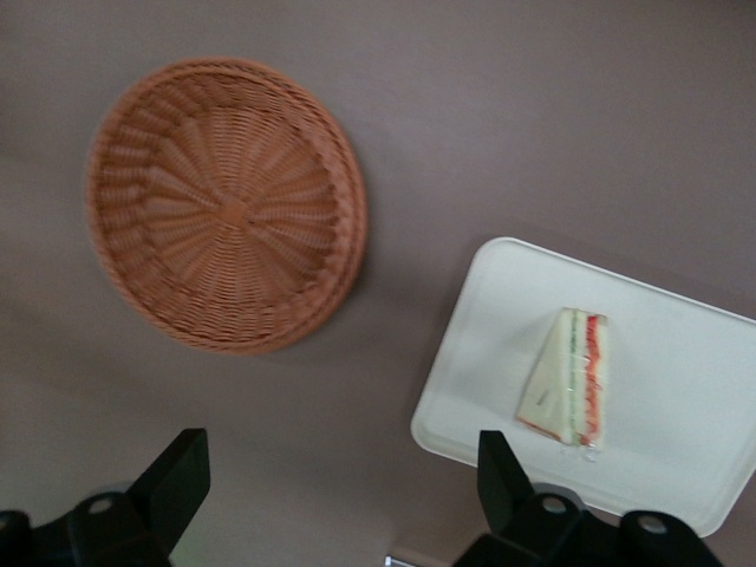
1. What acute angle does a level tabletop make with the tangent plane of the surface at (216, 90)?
58 degrees.
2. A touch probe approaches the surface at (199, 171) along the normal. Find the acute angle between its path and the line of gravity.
2 degrees.
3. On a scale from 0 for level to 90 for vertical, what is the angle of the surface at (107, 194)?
58 degrees.
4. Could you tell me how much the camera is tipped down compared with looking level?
77 degrees.
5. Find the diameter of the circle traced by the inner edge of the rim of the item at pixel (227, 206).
27.5 cm.
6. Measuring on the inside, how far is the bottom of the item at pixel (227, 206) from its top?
4.5 cm.
